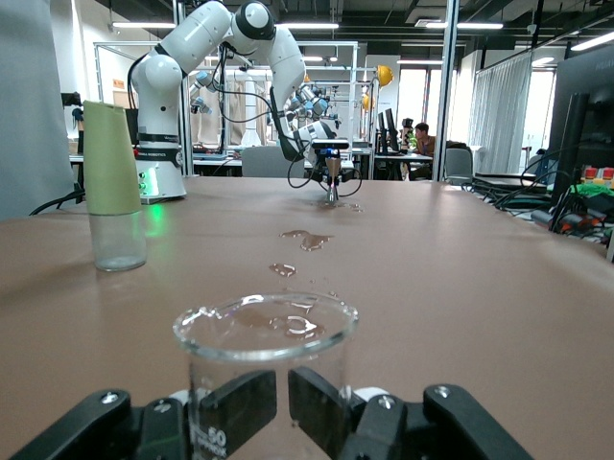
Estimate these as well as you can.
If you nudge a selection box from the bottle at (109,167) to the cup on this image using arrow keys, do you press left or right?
Right.
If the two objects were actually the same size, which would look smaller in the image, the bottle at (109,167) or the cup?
The bottle.
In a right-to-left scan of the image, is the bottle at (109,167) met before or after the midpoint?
After.
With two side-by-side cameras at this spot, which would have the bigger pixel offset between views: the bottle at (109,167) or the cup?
The cup.
